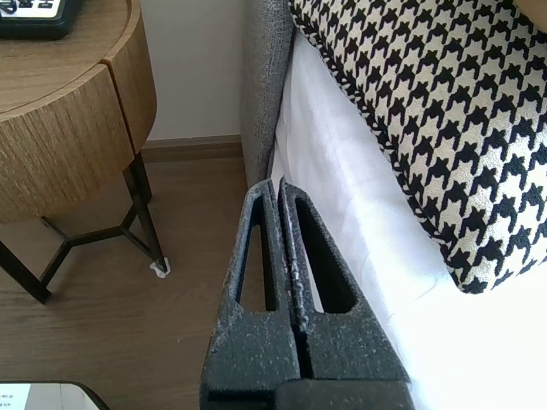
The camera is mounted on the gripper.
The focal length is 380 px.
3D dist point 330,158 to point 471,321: 16 cm
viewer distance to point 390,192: 28 cm
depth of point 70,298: 83 cm
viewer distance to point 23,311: 80 cm
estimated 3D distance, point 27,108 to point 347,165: 30 cm
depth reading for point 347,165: 31 cm
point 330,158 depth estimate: 33 cm
